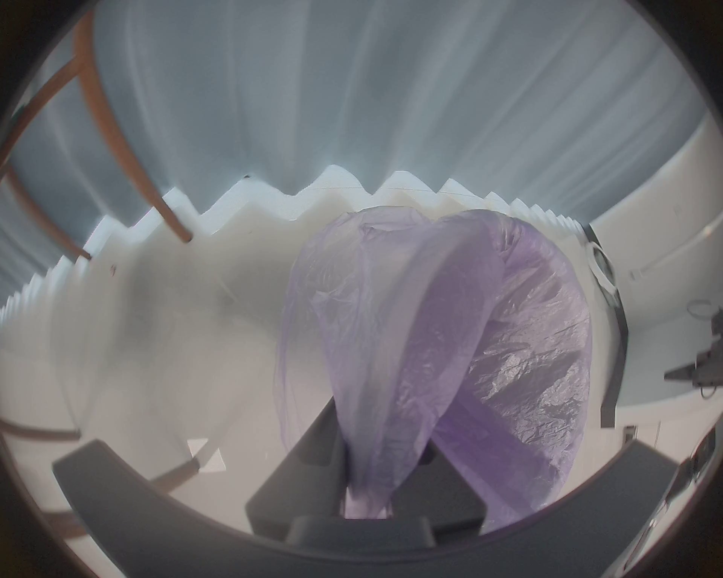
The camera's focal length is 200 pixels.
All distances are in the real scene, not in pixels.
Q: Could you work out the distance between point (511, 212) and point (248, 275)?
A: ~98.5 cm.
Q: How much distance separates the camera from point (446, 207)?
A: ~56.2 cm.
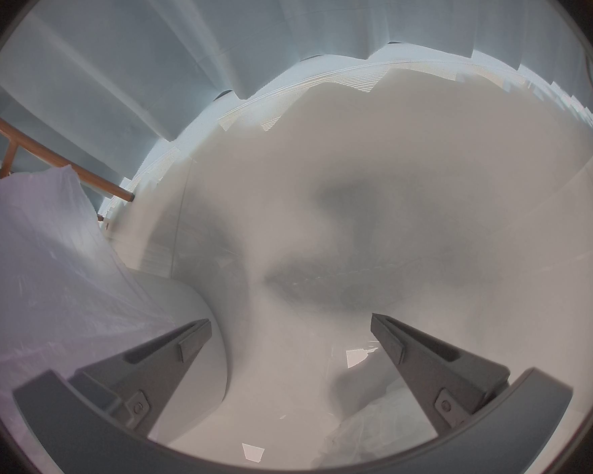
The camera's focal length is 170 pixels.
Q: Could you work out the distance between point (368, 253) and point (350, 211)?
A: ~4.4 cm.
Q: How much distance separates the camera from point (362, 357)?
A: ~12.1 cm.
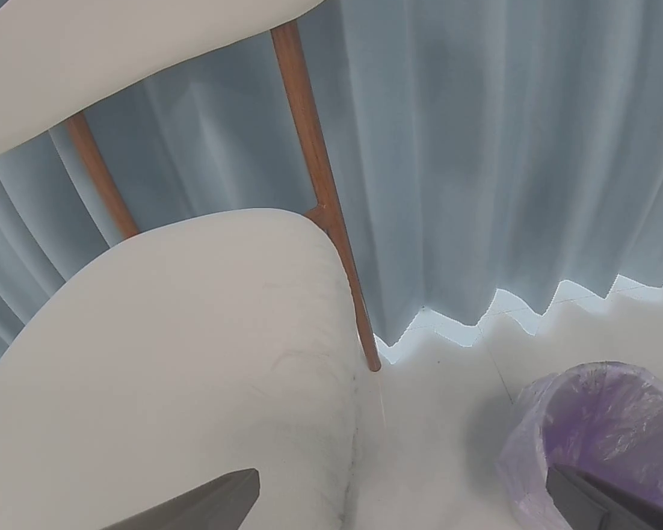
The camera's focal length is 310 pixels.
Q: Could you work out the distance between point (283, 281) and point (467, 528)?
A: ~49.0 cm.
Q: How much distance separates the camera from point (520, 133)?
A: ~48.4 cm.
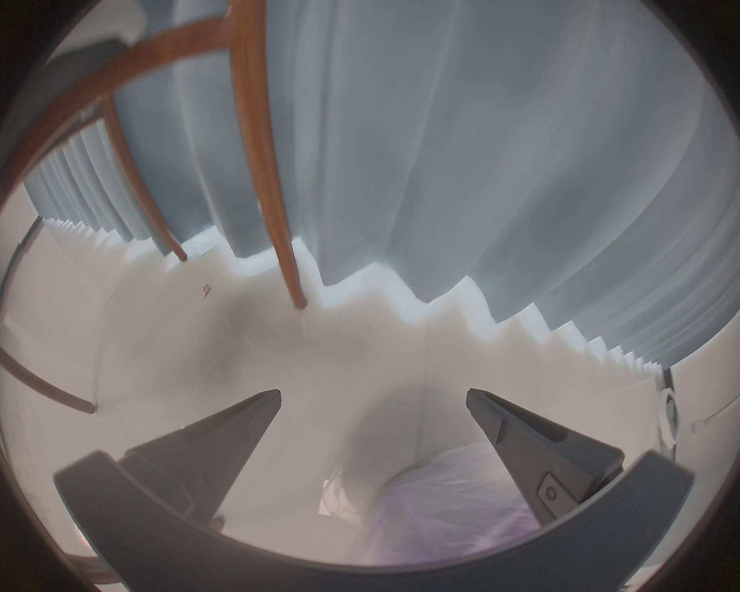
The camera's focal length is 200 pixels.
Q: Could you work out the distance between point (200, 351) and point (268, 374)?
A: ~14.7 cm.
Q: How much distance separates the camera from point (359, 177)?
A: ~22.4 cm.
